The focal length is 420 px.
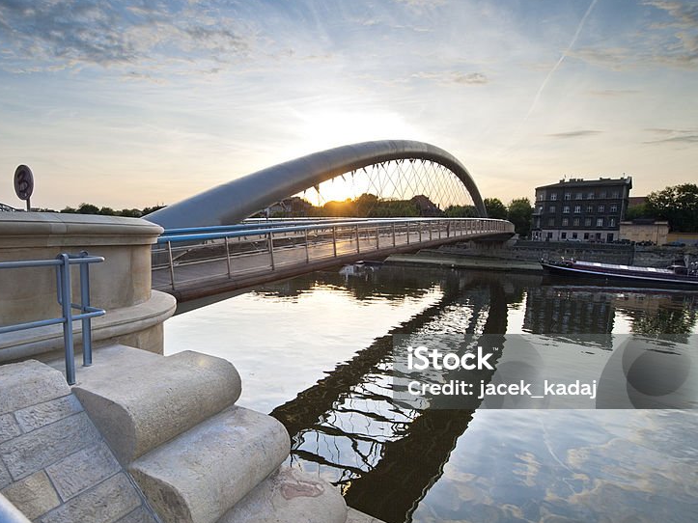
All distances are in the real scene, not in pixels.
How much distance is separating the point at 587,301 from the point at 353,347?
2167 cm

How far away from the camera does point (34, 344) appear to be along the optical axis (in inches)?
116

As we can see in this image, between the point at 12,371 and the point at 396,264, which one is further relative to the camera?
the point at 396,264

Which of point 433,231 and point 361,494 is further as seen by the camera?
point 433,231

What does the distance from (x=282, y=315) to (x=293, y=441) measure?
11.5 meters

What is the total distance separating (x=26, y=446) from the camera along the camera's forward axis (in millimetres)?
2088

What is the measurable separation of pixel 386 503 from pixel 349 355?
7.99 m

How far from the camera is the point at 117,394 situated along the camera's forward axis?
2.37 m

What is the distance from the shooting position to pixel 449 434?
8.97 metres

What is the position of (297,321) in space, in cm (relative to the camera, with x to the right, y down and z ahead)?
(-235, 267, 1849)

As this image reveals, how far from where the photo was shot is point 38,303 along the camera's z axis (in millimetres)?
3235

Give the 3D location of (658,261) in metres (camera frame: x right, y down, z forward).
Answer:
(36.88, 0.09, 56.35)

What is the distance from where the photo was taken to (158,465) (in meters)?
2.17

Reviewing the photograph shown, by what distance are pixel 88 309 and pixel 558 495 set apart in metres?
7.25

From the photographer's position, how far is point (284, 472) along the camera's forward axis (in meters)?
2.75

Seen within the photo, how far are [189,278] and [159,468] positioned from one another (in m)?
7.23

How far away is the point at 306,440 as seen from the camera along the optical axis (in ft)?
27.2

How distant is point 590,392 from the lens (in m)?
12.1

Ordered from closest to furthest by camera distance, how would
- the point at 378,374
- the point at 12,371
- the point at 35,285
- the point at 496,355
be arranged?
the point at 12,371, the point at 35,285, the point at 378,374, the point at 496,355

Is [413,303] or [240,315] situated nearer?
[240,315]

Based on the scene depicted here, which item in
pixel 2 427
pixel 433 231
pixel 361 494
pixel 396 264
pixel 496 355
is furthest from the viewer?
pixel 396 264

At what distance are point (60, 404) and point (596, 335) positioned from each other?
2167 cm

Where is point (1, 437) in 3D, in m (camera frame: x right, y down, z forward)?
(-1.87, 0.95, 2.05)
